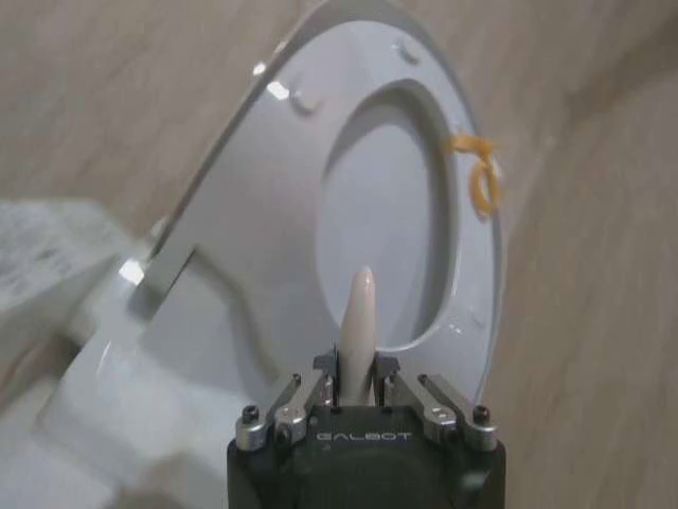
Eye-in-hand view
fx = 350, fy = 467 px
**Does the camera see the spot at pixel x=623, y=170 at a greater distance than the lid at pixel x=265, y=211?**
yes

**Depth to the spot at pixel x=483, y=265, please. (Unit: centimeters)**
48.8 cm

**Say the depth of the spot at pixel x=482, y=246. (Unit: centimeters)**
49.8 cm

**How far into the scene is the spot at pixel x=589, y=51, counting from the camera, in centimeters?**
108.5 cm

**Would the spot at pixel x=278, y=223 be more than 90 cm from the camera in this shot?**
no

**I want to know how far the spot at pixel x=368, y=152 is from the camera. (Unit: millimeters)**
487 mm

